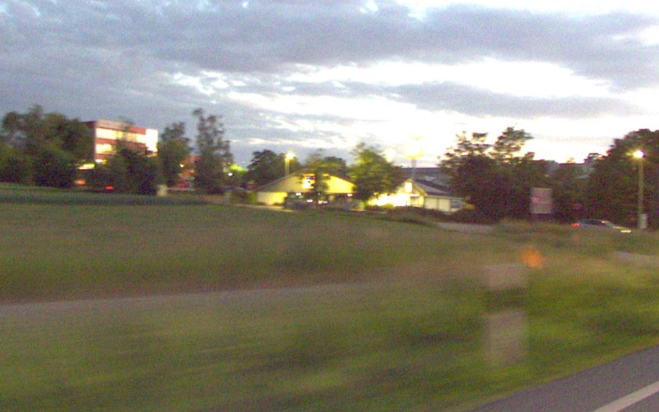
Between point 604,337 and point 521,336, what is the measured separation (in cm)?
152

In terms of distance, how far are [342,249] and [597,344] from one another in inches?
344

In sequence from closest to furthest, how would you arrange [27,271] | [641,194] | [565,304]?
1. [27,271]
2. [565,304]
3. [641,194]

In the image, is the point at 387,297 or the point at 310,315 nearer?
the point at 310,315

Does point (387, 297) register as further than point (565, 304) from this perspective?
No

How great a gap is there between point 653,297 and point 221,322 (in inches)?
426

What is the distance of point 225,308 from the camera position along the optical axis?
8451mm

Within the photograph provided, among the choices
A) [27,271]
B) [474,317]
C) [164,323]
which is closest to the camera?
[164,323]

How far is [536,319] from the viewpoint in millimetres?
11088

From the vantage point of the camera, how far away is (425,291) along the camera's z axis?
9.95 metres

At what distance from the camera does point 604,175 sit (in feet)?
257

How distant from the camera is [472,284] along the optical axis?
10.3m

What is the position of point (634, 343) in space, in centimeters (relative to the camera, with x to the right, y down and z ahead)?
(376, 167, 883)

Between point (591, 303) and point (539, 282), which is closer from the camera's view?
point (539, 282)

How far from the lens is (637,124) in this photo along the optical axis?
80615 millimetres

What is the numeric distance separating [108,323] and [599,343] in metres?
6.27

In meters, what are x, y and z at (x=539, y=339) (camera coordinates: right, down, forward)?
(2.59, 1.61, 8.71)

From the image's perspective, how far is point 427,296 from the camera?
9.73 meters

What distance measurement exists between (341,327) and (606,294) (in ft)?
26.0

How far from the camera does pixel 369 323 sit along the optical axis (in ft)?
27.9

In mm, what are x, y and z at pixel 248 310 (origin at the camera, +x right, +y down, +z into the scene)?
(-996, 1229, 8036)

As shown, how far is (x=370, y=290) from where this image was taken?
31.0 feet

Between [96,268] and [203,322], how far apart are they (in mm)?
5230
